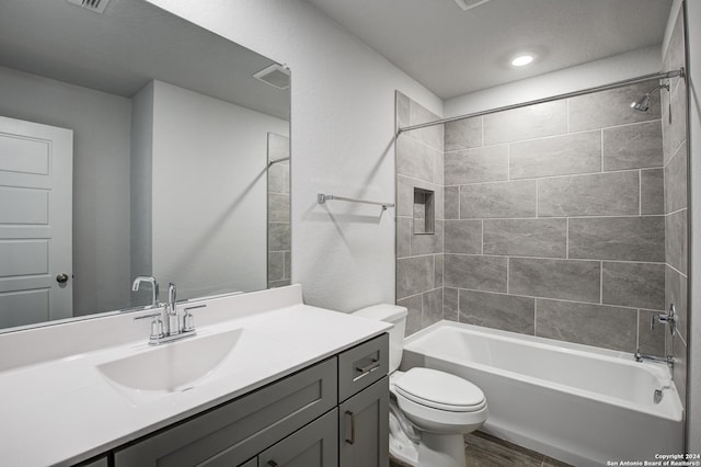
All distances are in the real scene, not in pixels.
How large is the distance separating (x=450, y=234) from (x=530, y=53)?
1.45 meters

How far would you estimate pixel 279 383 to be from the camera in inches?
35.4

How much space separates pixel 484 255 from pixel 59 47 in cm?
279

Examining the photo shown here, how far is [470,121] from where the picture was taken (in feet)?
9.46

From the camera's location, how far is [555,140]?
249cm

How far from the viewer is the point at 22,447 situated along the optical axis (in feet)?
1.88

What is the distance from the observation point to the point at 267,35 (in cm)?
156

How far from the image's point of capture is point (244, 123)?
151 centimetres

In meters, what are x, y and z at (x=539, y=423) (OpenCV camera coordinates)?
(1.06, 1.07, 1.89)

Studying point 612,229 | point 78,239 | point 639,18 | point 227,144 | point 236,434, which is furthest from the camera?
point 612,229

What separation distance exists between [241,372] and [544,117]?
2.71 m

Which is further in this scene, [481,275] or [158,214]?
[481,275]

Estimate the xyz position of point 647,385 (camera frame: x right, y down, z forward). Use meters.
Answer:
(1.74, 0.89, 1.98)

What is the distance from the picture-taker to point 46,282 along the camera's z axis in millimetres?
1007

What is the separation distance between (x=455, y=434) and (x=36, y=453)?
162cm

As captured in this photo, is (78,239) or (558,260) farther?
(558,260)

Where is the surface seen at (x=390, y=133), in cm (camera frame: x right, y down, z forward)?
(28, -71, 240)

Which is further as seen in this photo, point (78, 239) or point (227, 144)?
point (227, 144)

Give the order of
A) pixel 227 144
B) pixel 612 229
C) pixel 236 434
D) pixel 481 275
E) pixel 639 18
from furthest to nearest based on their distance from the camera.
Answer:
pixel 481 275 > pixel 612 229 > pixel 639 18 > pixel 227 144 > pixel 236 434

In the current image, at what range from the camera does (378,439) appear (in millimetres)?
1289

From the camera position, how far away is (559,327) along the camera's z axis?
8.12 feet

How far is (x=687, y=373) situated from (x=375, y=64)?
2307 millimetres

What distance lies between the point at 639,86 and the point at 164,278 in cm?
295
